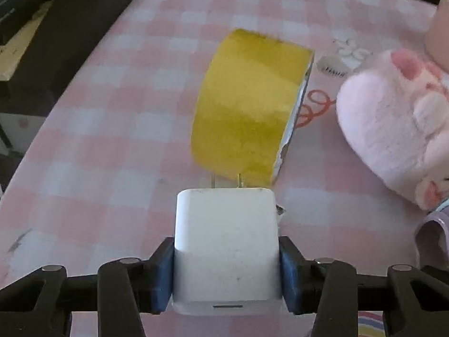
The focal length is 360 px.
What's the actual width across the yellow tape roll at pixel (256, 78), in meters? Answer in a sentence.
In reality, the yellow tape roll at pixel (256, 78) is 0.045 meters wide.

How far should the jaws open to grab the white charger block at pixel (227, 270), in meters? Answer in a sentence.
To grasp the white charger block at pixel (227, 270), the gripper must open about 0.039 meters.

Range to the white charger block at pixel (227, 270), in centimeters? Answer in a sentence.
Along the camera's viewing axis, the white charger block at pixel (227, 270) is 12.7 centimeters out.

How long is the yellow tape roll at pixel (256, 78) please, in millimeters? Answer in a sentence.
The physical length of the yellow tape roll at pixel (256, 78) comes to roughly 73 millimeters.

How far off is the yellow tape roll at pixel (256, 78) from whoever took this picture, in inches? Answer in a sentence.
In this image, the depth of the yellow tape roll at pixel (256, 78) is roughly 6.2 inches.

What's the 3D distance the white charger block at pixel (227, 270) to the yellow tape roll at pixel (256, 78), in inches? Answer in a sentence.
The actual distance between the white charger block at pixel (227, 270) and the yellow tape roll at pixel (256, 78) is close to 3.3 inches.

